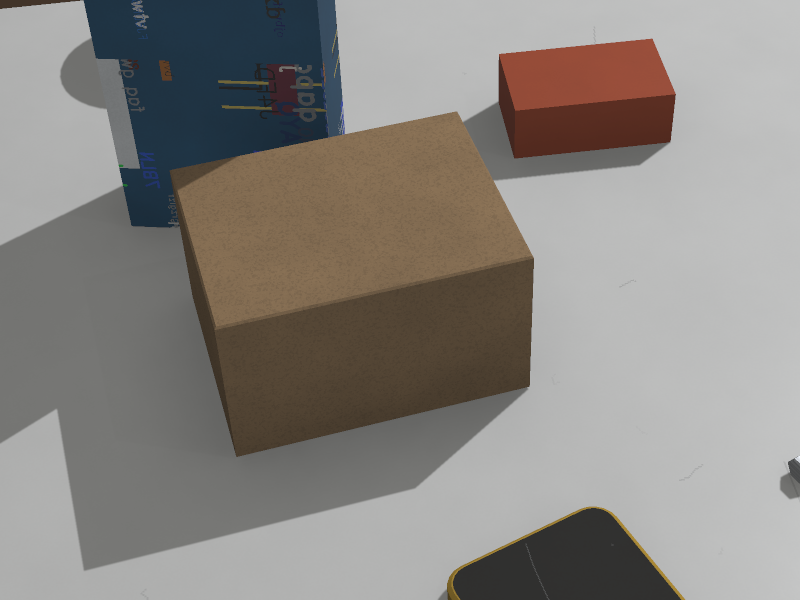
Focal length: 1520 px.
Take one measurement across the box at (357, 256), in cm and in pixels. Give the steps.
Real size ≈ 11.3 cm
Edge pixels: (329, 137), (396, 417)
Size in the image = √((396 − 329)² + (417 − 137)²) = 288 px
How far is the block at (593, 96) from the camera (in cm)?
69.9
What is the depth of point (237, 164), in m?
0.59
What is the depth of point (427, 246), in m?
0.55
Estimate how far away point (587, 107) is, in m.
0.68
